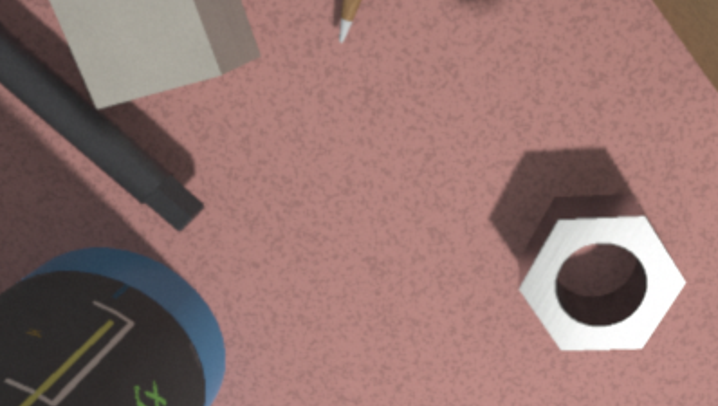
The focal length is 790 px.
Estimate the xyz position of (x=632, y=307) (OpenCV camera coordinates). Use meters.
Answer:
(0.063, 0.024, 0.173)

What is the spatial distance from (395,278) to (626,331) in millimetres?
58

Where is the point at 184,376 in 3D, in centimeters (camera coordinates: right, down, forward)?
(-3.9, 4.0, 18.6)

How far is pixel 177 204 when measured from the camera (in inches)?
7.14

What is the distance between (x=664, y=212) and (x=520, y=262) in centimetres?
3.6

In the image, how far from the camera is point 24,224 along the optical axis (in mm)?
209

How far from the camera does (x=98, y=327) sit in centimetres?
17.4

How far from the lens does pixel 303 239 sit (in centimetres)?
19.7

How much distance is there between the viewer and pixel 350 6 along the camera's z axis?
17.2 cm

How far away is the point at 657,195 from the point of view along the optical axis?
0.583 ft

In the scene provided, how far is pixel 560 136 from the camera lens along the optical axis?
17.8 centimetres

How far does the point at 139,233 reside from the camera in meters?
0.204

